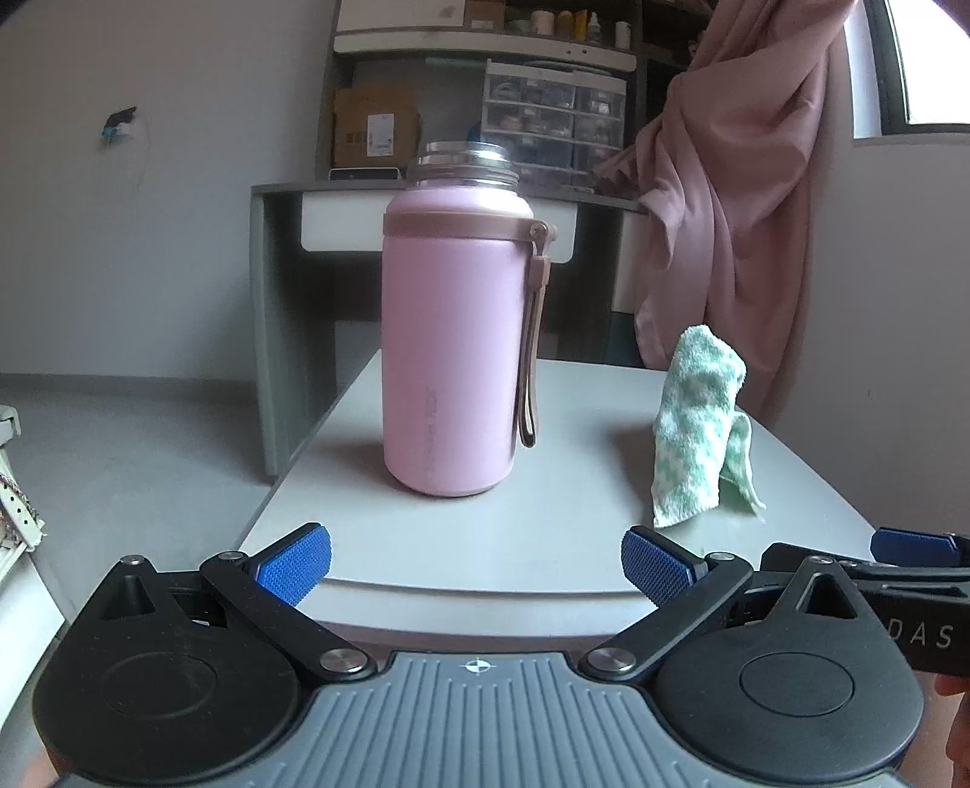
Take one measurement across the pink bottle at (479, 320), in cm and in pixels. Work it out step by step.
True size ≈ 8.6 cm
Endpoints: (382, 315), (538, 323)
Apparent size = √((538 − 382)² + (323 − 315)²) = 156 px
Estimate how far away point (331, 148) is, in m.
1.13
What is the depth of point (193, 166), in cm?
125.9
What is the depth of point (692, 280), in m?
0.84
